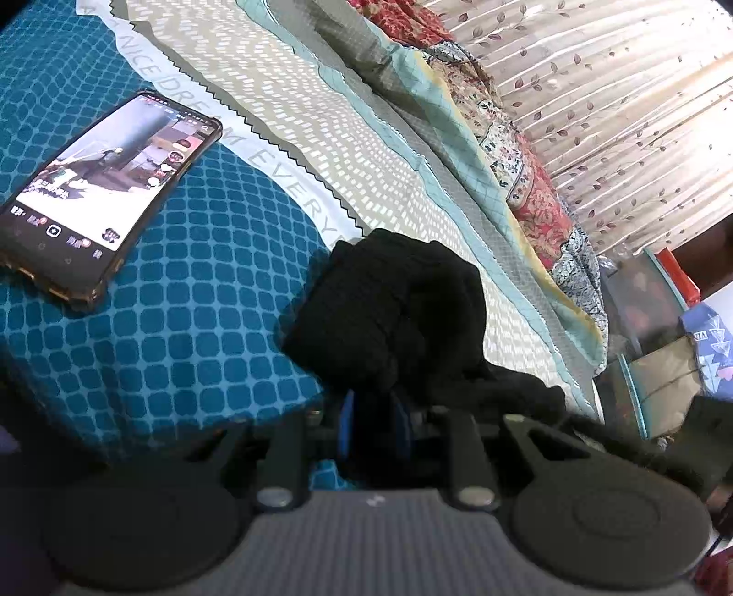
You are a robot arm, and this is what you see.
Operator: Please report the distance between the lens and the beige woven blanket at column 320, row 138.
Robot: 30 cm.
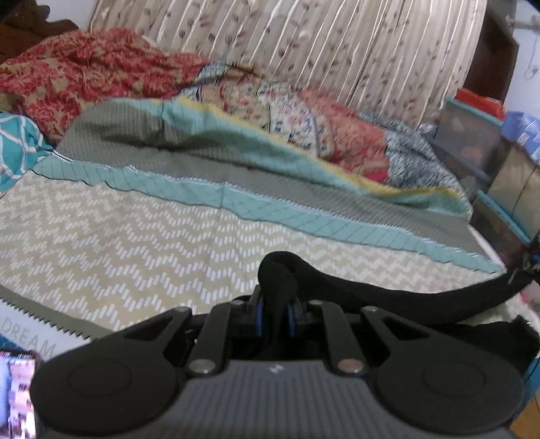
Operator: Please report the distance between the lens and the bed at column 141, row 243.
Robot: 31 cm.
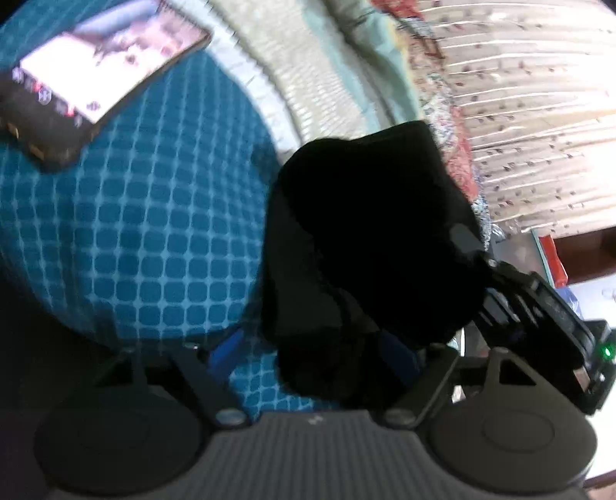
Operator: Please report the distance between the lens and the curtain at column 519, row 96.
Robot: 95 cm.
